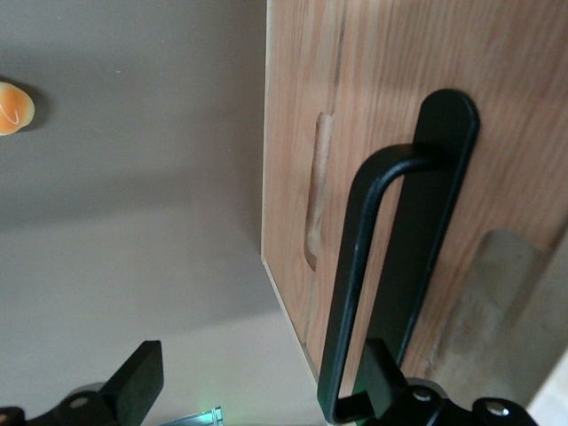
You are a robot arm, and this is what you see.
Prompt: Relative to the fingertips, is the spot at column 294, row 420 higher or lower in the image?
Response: lower

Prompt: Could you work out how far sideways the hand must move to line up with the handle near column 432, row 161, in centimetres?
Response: 6.4 centimetres to the right

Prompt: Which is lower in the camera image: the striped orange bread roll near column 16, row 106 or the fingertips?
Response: the fingertips

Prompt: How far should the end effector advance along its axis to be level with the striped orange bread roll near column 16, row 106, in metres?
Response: about 0.139 metres

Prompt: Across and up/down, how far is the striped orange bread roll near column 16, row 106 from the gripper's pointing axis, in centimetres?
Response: 20.8 centimetres to the left, 12.3 centimetres up

